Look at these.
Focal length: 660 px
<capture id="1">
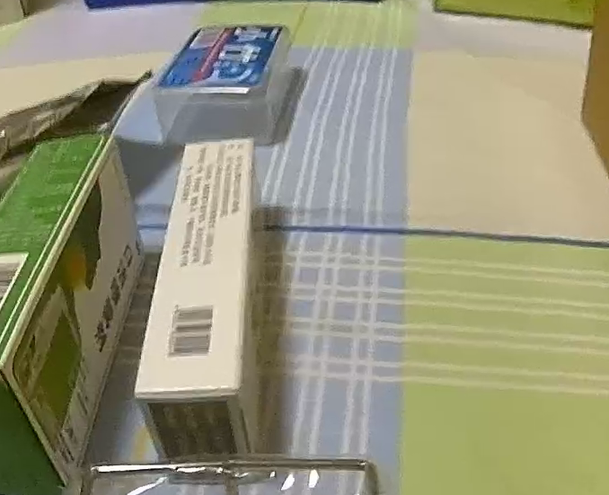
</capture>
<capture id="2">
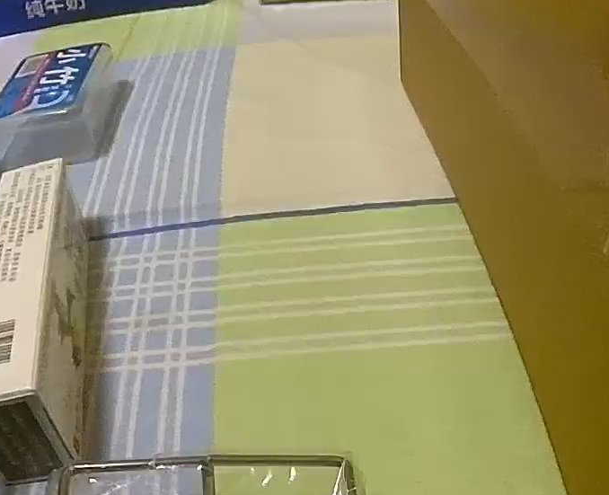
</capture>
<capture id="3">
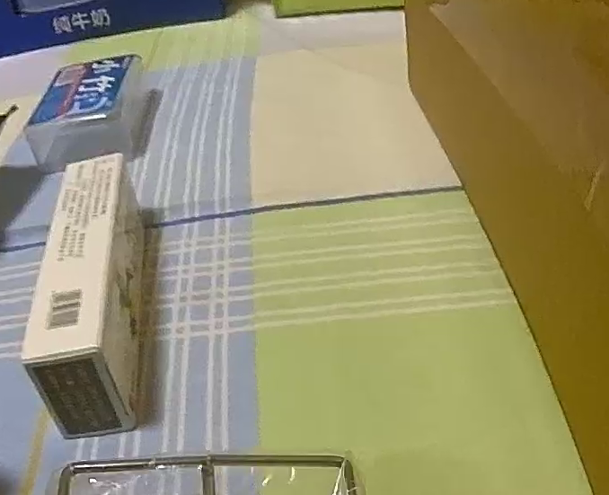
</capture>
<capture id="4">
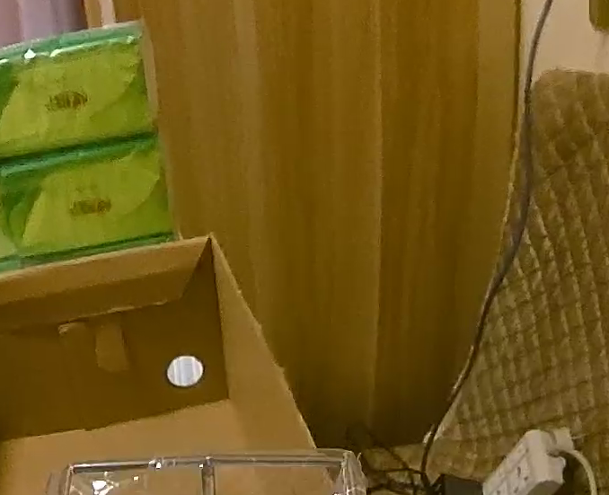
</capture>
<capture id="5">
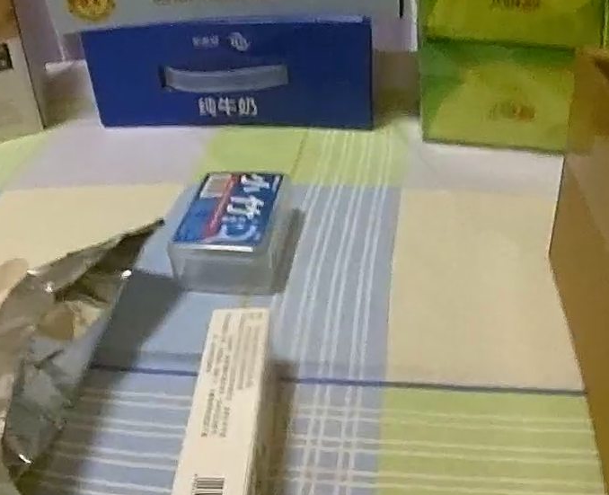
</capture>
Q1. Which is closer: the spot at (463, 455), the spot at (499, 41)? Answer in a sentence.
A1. The spot at (463, 455) is closest.

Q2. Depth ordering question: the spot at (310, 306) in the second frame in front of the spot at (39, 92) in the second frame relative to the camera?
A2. Yes

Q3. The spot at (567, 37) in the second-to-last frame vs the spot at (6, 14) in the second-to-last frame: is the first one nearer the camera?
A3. Yes

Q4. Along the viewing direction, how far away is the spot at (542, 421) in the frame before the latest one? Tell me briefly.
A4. Close to 732 mm.

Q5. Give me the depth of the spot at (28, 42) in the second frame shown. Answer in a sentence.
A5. It's about 448 mm away.

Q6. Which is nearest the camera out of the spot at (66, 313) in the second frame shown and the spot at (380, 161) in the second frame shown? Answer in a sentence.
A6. It's the spot at (66, 313) in the second frame shown.

